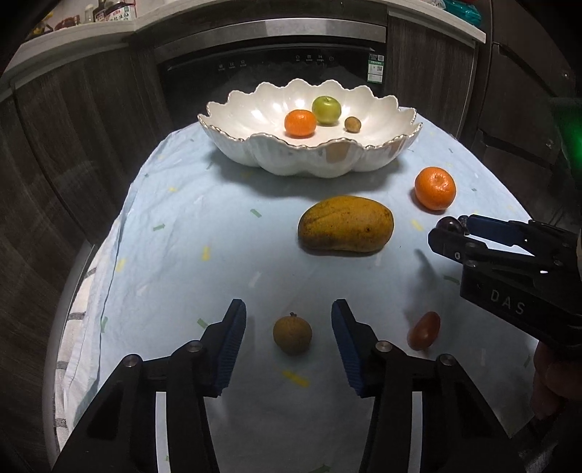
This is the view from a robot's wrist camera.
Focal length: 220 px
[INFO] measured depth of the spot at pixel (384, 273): 0.157 meters
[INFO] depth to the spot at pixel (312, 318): 0.140 meters
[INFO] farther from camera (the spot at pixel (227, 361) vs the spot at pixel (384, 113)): The spot at pixel (384, 113)
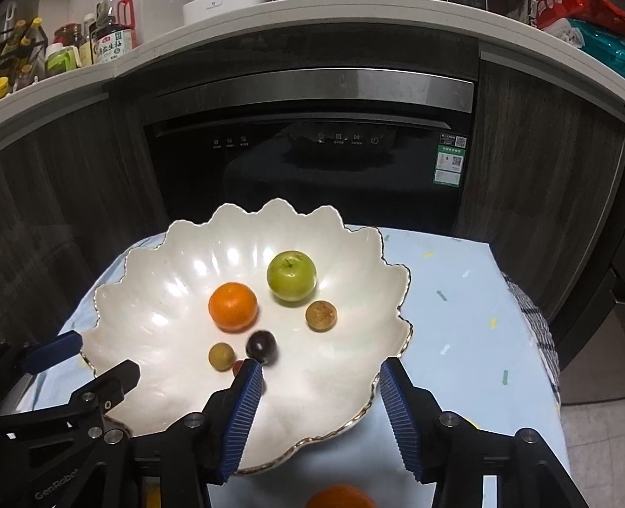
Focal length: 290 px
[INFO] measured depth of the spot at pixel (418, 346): 0.235 meters
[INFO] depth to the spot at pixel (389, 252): 0.349 meters
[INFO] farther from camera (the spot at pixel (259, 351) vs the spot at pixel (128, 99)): The spot at pixel (128, 99)
